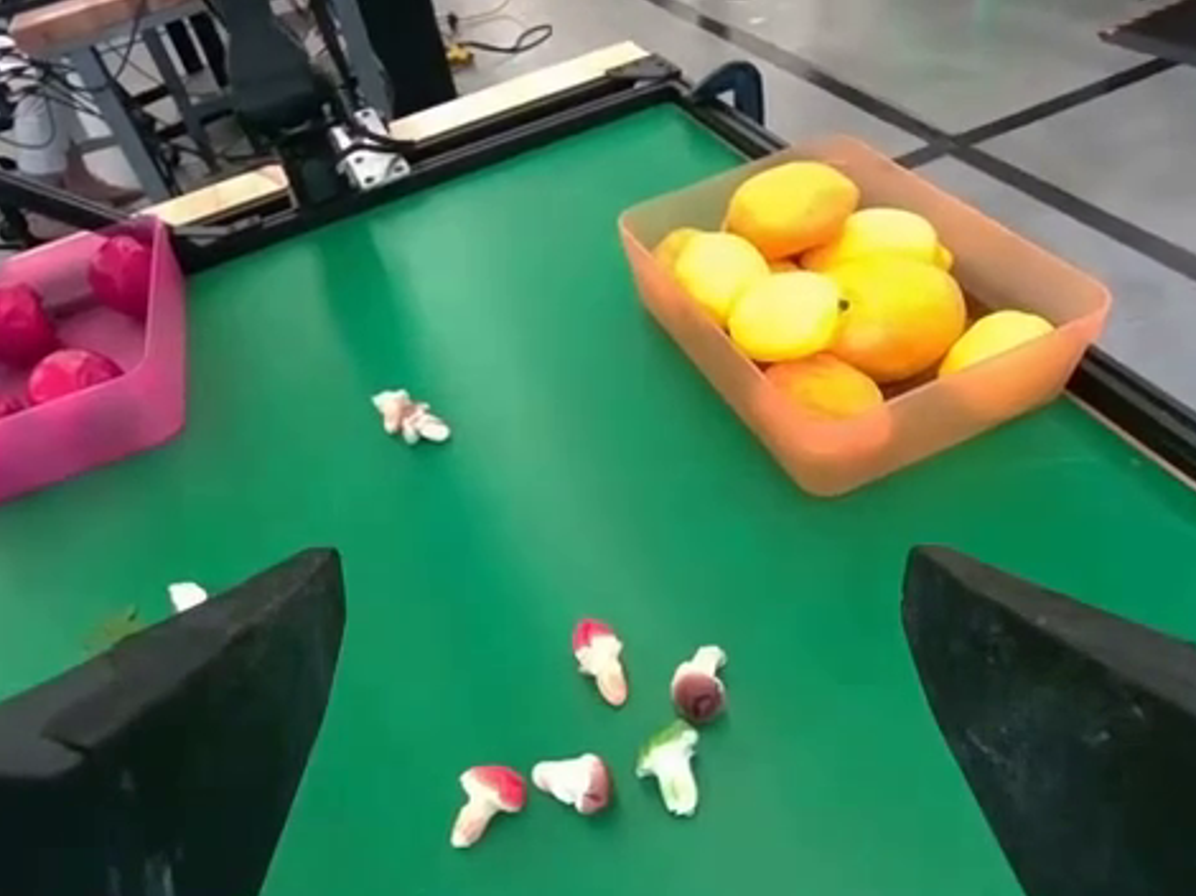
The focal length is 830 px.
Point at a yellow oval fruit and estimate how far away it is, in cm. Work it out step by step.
Pixel: (792, 204)
Edges: (749, 179), (836, 236)
Span in the image = √((836 - 749)² + (236 - 179)²) = 104 px
True span ≈ 6.5 cm
Distance from the camera = focal length × true span / span in the image = 830 × 6.5 / 104 = 51.9 cm
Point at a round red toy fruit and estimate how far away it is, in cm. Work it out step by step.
Pixel: (120, 268)
Edges: (119, 235), (119, 311)
Span in the image = 311 - 235 = 76 px
True span ≈ 6.6 cm
Distance from the camera = focal length × true span / span in the image = 830 × 6.6 / 76 = 72.1 cm
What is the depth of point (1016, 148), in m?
2.28
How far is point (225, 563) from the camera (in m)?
0.51
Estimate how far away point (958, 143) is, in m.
2.37
